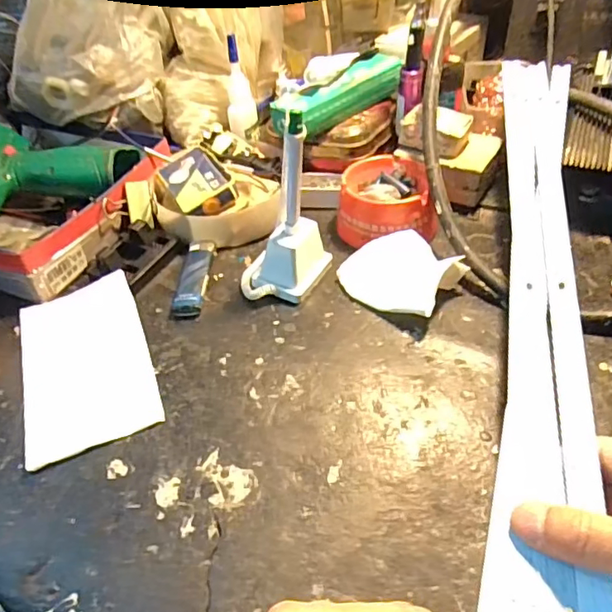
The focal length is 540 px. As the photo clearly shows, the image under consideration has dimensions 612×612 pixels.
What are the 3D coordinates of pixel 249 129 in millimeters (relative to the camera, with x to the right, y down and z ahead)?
(-57, -179, 546)

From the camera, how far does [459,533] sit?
0.942 ft

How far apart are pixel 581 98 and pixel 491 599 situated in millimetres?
432

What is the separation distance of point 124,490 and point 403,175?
0.336m

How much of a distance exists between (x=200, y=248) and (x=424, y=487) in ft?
0.876

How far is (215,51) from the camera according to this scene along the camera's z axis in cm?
52.3

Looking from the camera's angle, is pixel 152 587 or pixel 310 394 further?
pixel 310 394

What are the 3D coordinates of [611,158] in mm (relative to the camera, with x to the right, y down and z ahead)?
(247, -119, 435)

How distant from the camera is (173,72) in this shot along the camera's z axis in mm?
533

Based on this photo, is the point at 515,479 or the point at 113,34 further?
the point at 113,34

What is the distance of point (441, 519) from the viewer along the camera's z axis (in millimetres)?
293

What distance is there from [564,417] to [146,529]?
22.9 centimetres

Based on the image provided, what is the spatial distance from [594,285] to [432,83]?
0.206m

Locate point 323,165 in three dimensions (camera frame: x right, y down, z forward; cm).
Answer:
(1.7, -13.3, 51.0)

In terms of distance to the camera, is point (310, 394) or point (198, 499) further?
point (310, 394)

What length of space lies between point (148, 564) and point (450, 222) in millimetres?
311

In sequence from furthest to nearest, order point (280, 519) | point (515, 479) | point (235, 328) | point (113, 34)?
1. point (113, 34)
2. point (235, 328)
3. point (280, 519)
4. point (515, 479)

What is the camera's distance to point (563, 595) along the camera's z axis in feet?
0.734

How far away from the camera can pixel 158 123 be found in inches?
21.38

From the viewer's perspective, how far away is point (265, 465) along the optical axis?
1.039ft

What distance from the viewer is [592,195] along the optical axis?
18.70 inches

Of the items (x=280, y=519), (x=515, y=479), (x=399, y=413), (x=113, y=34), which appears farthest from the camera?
(x=113, y=34)

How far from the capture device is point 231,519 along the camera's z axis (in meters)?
0.295
